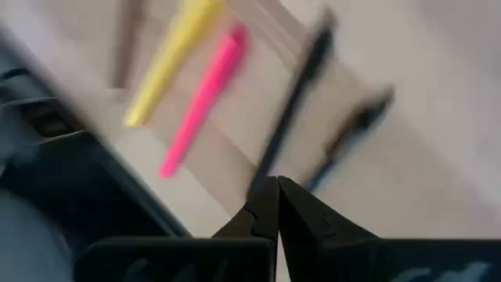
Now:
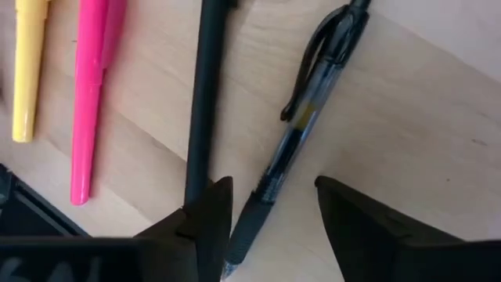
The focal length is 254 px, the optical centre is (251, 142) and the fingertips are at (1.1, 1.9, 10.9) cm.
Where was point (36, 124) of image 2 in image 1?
[149, 116]
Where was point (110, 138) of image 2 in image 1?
[199, 137]
